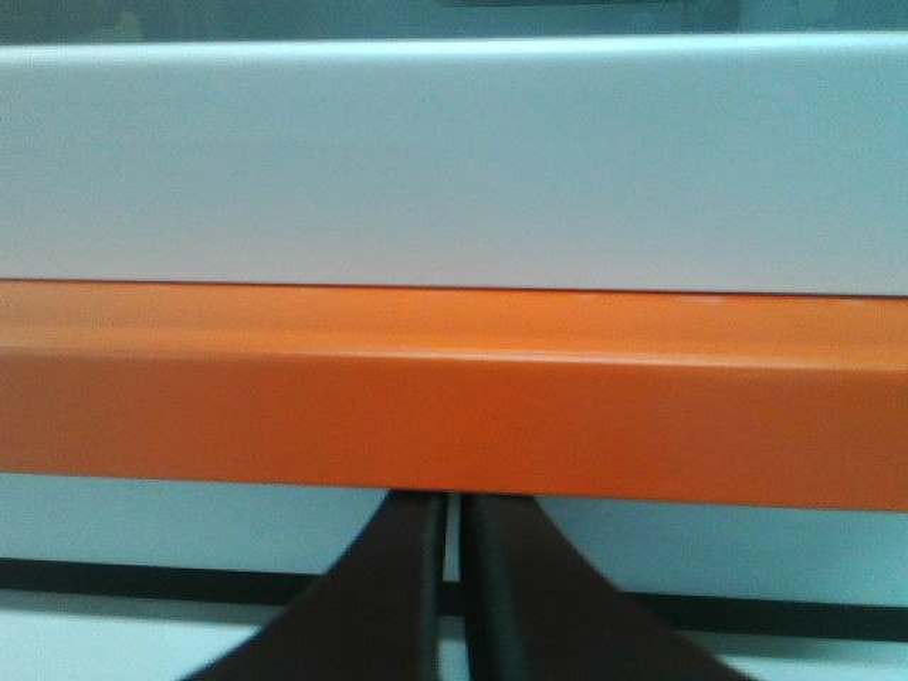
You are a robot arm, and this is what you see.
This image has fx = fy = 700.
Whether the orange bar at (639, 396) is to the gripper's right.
Yes
